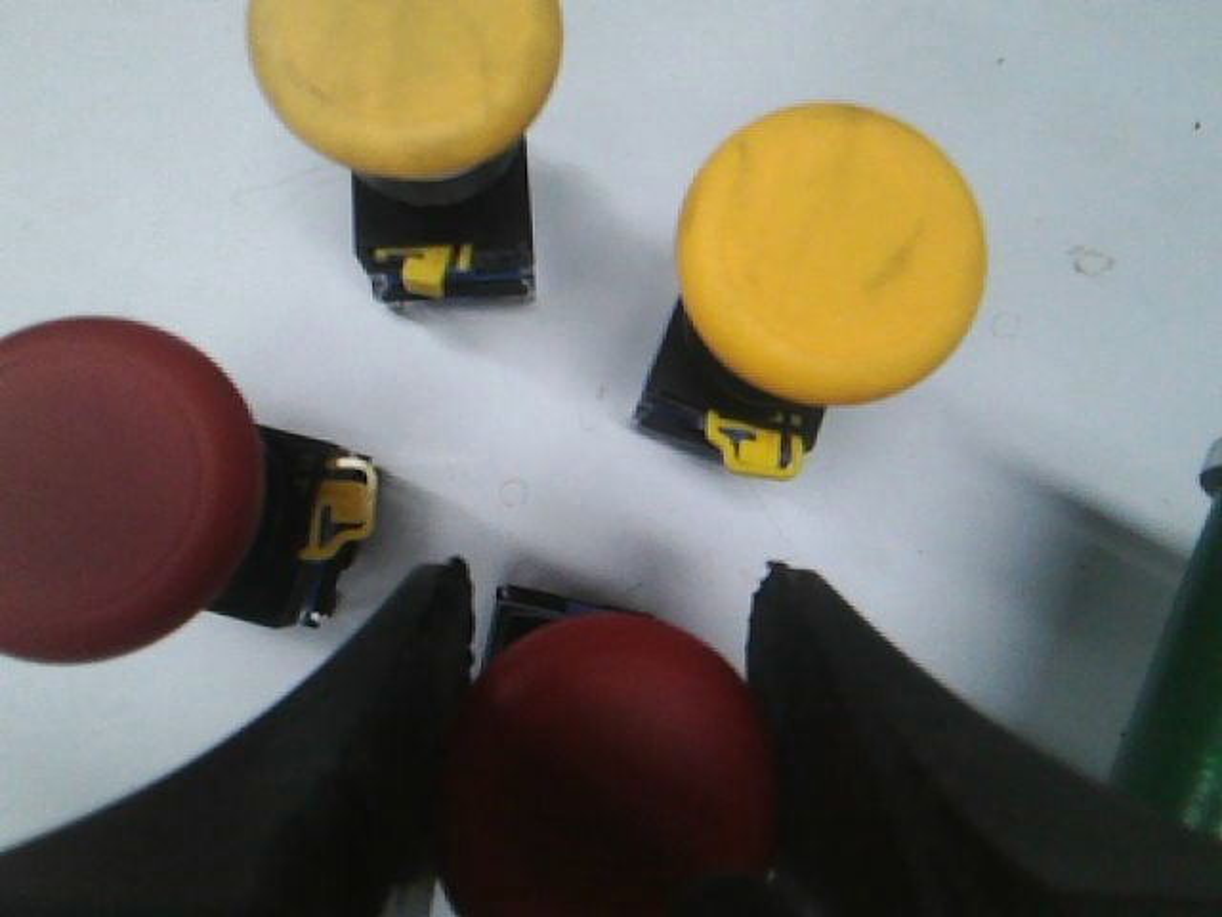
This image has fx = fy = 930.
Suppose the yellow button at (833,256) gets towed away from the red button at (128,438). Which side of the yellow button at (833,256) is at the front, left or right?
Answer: right
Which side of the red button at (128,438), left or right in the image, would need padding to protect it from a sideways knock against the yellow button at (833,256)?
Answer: right
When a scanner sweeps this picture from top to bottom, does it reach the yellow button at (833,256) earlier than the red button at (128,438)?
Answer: yes
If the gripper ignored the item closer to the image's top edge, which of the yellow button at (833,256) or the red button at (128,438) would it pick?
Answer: the red button
